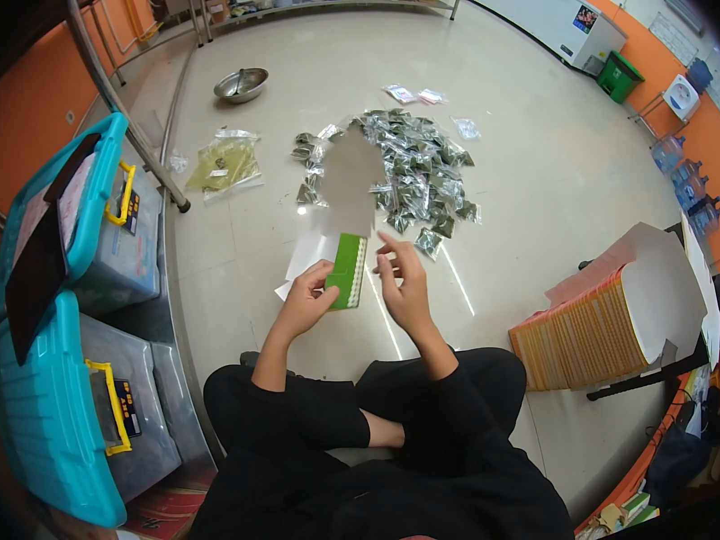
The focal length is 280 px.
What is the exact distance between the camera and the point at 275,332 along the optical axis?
0.356 m

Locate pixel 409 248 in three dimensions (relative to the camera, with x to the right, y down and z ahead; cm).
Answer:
(6.9, -3.0, 37.8)

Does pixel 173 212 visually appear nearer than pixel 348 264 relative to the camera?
No

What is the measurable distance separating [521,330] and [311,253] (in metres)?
0.531

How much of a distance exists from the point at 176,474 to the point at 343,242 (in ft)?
1.834

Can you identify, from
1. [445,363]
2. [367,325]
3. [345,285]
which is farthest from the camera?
[367,325]

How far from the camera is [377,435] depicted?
17.54 inches

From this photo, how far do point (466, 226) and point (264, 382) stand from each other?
2.167ft

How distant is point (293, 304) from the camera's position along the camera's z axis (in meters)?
0.359

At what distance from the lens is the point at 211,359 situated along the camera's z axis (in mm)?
563

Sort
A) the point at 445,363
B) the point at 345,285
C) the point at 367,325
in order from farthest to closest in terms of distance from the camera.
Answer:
the point at 367,325 > the point at 345,285 > the point at 445,363

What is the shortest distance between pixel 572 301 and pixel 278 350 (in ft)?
1.777

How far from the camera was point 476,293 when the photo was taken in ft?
2.322

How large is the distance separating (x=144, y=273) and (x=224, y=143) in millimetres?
557

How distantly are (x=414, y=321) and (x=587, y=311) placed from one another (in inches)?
14.08

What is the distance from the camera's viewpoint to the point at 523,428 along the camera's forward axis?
527mm

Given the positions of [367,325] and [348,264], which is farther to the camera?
[367,325]

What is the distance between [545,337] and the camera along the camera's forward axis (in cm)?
50.0

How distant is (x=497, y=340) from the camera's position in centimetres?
64.2

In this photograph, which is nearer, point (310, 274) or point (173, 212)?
point (310, 274)

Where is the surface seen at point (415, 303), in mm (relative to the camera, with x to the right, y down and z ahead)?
(73, 43, 356)

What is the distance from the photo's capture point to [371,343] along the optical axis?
25.91 inches

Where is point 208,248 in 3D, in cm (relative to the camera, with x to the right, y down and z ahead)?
(-41.7, -6.1, 67.7)
